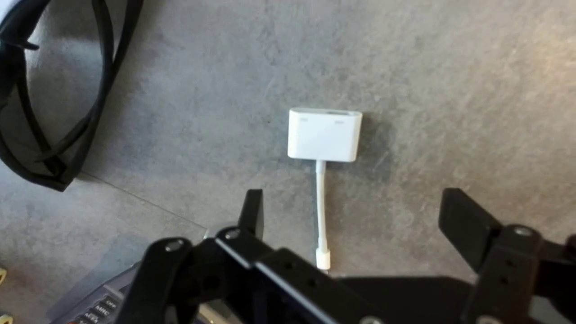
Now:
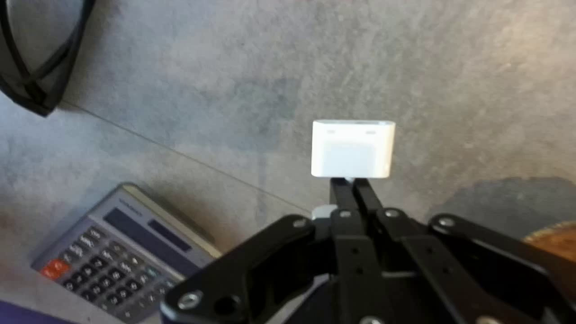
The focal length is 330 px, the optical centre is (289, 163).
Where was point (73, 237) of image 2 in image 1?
[90, 304]
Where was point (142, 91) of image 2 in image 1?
[162, 165]
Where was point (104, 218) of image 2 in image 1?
[120, 289]
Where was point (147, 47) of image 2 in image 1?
[167, 122]
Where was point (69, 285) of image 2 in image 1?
out of view
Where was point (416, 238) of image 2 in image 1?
on the gripper
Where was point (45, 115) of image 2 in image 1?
[61, 189]
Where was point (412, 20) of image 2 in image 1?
[462, 99]
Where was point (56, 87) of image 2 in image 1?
[73, 162]
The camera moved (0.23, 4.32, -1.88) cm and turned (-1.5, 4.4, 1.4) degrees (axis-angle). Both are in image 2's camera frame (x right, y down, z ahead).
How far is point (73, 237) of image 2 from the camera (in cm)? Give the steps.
Same point in image 1: (90, 304)
Lens distortion: small
Corrected for the turn = (90, 304) rotated by (1.5, -4.4, -1.4) degrees = (60, 306)
Parallax in y = 306 - 237 = 69 px
Pixels from centre = 306 - 163 = 143 px
Depth = (focal length × move down - pixels from centre × move ahead) / parallax = (330 × 4.32 - 143 × (-1.88)) / 69 = (1425.6 - (-268.84)) / 69 = 1694.44 / 69 = 24.6 cm
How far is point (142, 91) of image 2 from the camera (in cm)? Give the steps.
Same point in image 1: (162, 165)
Lens distortion: small
Corrected for the turn = (162, 165) rotated by (1.5, -4.4, -1.4) degrees = (132, 160)
Parallax in y = 160 - 91 = 69 px
Pixels from centre = 160 - 163 = -3 px
Depth = (focal length × move down - pixels from centre × move ahead) / parallax = (330 × 4.32 - (-3) × (-1.88)) / 69 = (1425.6 - 5.64) / 69 = 1419.96 / 69 = 20.6 cm
